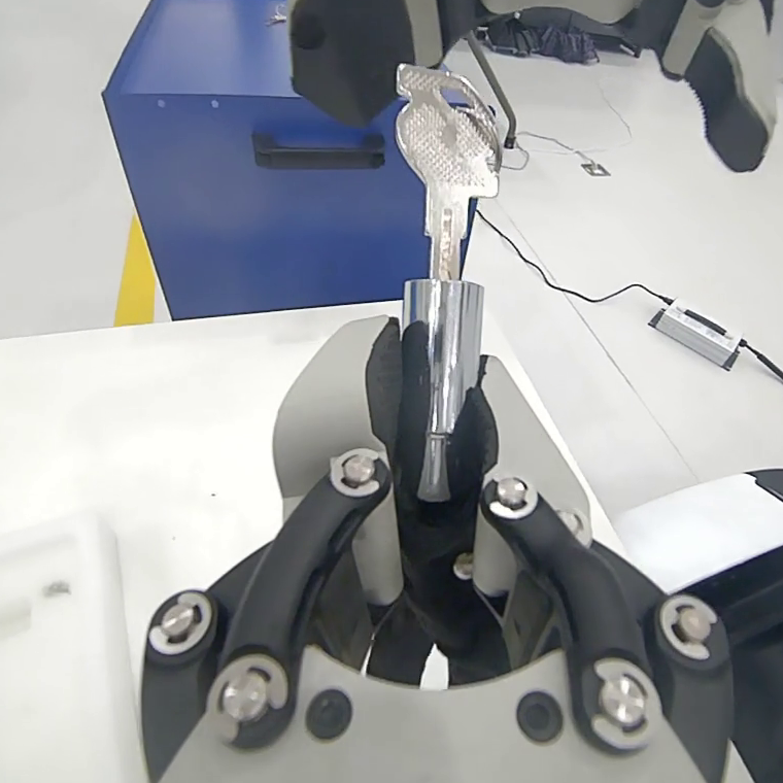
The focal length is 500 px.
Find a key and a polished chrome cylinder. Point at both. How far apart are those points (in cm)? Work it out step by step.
Key: at (451, 145), depth ≈ 11.7 cm
Polished chrome cylinder: at (451, 308), depth ≈ 10.9 cm
Difference across the image ≈ 4.0 cm
Depth difference = 11.7 - 10.9 = 0.8 cm
Straight-line distance = √(difference across the image² + depth difference²) = √(4.0² + 0.8²) = 4.1 cm
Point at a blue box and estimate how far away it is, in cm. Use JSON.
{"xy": [264, 202], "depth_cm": 56.5}
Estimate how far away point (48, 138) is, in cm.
197.7
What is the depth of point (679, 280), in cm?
196.5
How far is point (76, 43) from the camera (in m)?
2.683
